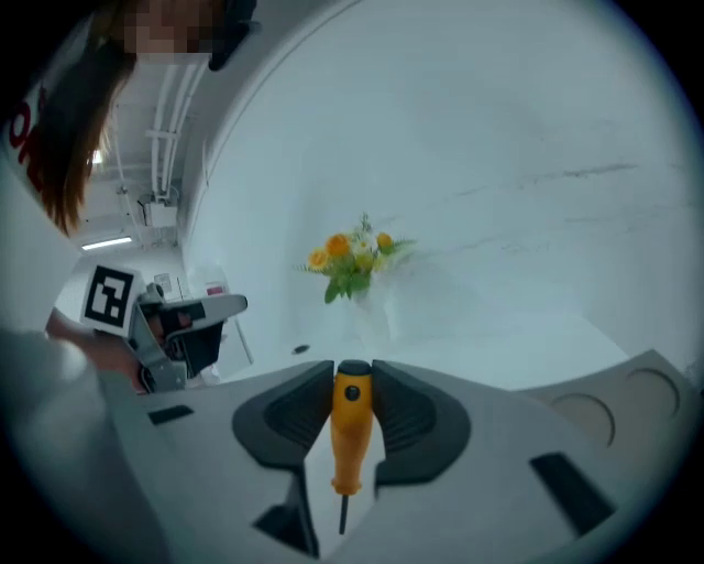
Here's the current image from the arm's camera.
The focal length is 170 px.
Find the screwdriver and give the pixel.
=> [350, 424]
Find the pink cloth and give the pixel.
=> No pink cloth visible
